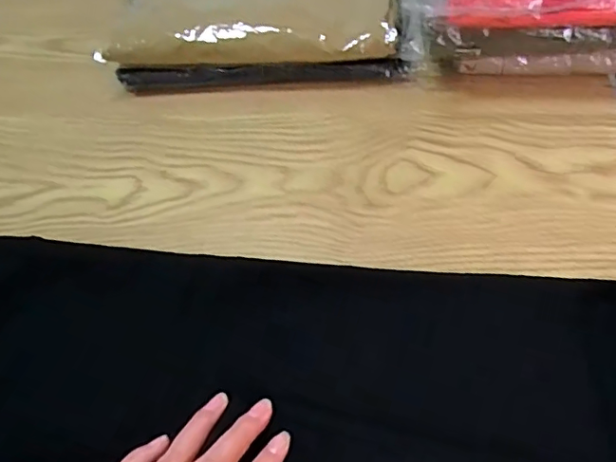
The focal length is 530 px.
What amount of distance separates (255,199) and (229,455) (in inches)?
8.12

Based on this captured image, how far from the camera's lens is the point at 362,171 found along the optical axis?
445mm

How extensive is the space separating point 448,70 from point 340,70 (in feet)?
0.337

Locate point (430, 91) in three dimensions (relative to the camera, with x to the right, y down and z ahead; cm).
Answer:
(11.4, -12.9, 48.6)

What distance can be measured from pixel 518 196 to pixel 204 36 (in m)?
0.307

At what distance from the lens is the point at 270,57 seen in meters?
0.482

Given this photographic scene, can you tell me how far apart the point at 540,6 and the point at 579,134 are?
113mm

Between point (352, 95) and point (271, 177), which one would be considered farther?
point (352, 95)

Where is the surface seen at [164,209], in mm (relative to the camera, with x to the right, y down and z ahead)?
(-115, -17, 450)

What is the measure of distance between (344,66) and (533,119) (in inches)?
7.18

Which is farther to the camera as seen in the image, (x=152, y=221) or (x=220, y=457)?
(x=152, y=221)

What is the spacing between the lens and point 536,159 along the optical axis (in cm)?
42.7

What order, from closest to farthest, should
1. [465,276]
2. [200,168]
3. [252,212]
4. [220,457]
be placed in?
[220,457] < [465,276] < [252,212] < [200,168]

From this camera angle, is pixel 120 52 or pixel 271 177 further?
pixel 120 52

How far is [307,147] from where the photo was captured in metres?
0.471

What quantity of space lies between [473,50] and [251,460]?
36.9 cm

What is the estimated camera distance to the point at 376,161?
1.468 ft

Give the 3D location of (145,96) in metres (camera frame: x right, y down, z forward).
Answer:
(-0.153, -0.128, 0.533)

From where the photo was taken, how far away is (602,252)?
1.219 ft

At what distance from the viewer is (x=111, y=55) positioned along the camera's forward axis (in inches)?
20.00

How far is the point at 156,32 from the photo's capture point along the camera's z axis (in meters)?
0.502

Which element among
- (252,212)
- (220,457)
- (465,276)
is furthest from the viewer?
(252,212)

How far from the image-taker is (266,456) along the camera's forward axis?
1.024 feet
